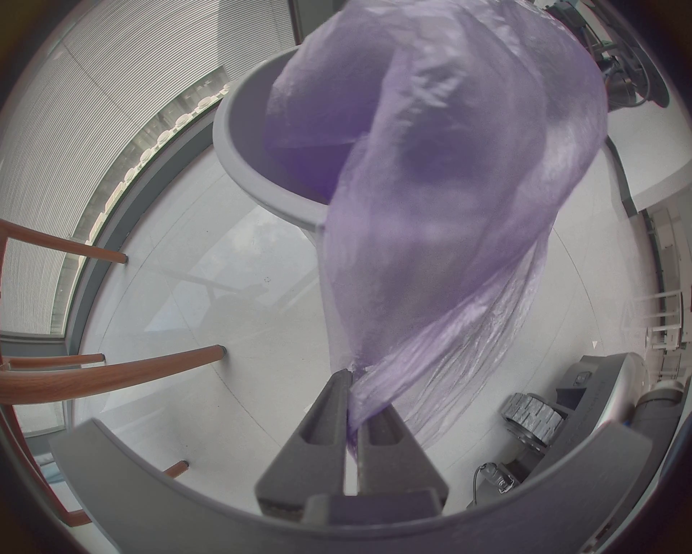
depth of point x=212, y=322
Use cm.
Approximately 29.7 centimeters.
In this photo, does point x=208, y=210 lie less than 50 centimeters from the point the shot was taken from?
Yes.
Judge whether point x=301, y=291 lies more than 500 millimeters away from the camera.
No.
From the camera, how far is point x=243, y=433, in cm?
Approximately 26.8 centimeters.
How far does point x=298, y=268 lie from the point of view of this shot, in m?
Approximately 0.310 meters.
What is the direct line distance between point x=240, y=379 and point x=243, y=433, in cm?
Approximately 11.7 centimeters.
